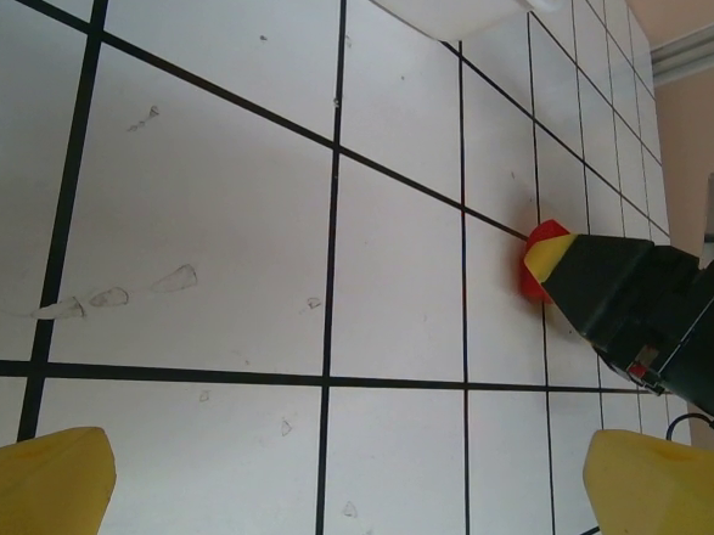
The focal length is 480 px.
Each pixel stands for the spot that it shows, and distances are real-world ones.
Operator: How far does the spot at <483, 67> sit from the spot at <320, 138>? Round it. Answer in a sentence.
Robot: The distance is about 17 centimeters.
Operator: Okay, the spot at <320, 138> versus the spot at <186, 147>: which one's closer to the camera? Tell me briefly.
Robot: the spot at <186, 147>
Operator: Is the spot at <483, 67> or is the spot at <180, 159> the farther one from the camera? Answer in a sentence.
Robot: The spot at <483, 67> is further.
